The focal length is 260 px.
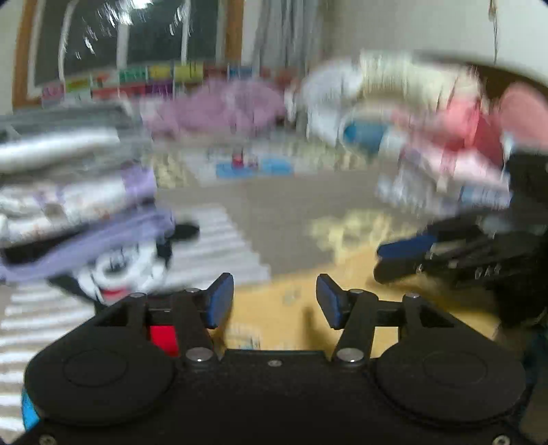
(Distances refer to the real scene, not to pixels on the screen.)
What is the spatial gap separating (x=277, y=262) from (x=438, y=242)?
0.137m

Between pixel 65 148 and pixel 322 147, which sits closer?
pixel 65 148

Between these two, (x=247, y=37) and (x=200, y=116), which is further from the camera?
(x=247, y=37)

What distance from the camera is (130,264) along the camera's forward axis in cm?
21.0

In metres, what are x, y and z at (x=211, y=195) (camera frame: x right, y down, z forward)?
(-0.090, -0.035, 0.348)

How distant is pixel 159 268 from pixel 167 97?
114.0 centimetres

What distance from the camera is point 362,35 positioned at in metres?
1.358

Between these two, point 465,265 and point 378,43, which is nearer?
point 465,265

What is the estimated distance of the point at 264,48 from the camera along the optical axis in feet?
4.562

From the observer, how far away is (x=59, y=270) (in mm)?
180

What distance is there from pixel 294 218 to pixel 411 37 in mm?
1536

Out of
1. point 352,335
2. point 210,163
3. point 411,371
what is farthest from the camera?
point 210,163

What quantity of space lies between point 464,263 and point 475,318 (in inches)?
2.99

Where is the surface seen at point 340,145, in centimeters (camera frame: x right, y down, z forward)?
(17.6, -20.3, 65.7)

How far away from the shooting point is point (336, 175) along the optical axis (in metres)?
0.438

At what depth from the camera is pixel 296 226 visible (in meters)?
0.281

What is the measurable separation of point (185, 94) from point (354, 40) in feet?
4.142

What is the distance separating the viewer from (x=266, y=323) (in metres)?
0.165

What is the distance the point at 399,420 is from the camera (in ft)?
0.112

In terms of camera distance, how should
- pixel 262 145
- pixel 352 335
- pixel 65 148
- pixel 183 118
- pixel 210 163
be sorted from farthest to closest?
pixel 183 118 > pixel 262 145 > pixel 210 163 > pixel 65 148 > pixel 352 335

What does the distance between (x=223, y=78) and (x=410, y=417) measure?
1532 mm

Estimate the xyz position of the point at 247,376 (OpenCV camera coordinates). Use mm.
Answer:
(-6, 36, 51)

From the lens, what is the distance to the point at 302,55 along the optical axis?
1482mm
